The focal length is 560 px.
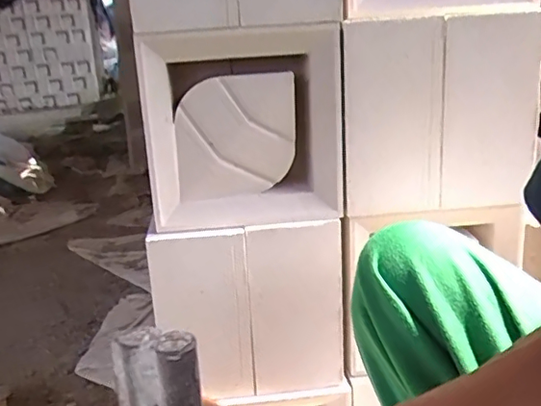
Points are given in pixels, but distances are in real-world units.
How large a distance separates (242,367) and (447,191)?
0.30m

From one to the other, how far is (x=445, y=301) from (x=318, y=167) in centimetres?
22.9

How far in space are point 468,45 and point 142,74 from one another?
13.14 inches

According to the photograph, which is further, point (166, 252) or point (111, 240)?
point (111, 240)

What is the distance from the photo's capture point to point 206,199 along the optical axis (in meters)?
0.59

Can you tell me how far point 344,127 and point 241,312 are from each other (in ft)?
0.75

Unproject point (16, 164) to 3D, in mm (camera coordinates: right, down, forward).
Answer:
(-1009, -155, 2224)

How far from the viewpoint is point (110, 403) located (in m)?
0.97

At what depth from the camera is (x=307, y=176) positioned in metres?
0.61

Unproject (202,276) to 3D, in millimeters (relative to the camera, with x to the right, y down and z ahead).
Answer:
(-71, 77, 585)

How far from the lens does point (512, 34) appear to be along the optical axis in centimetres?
56.9

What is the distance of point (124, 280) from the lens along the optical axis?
4.835ft

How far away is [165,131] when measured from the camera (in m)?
0.60

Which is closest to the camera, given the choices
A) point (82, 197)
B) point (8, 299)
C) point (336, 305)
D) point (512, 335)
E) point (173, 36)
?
point (512, 335)

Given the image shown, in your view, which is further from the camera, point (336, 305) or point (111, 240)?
point (111, 240)

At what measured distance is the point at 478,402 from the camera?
286 mm

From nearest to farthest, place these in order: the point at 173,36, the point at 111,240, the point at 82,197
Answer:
the point at 173,36, the point at 111,240, the point at 82,197

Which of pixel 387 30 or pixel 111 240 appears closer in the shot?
pixel 387 30

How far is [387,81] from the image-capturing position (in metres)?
0.56

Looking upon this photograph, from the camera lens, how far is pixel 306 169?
0.61 meters

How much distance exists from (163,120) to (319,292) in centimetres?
25.3

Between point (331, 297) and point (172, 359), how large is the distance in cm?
43.9

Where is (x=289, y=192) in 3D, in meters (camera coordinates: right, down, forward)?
(0.020, -0.011, 0.606)
